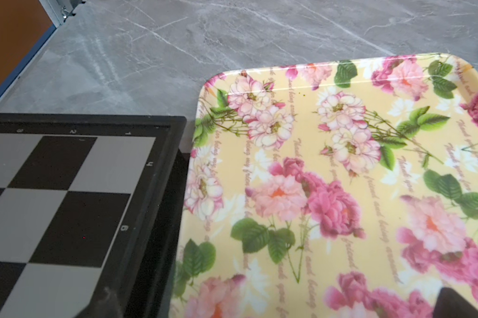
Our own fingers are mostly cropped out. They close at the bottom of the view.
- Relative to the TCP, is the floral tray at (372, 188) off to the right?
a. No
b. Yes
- b
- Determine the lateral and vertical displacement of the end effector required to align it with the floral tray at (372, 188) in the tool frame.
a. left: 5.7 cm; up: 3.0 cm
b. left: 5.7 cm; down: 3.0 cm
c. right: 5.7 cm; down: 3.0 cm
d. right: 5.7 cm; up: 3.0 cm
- c
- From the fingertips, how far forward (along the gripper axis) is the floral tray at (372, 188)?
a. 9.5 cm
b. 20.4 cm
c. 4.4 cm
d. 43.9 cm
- a
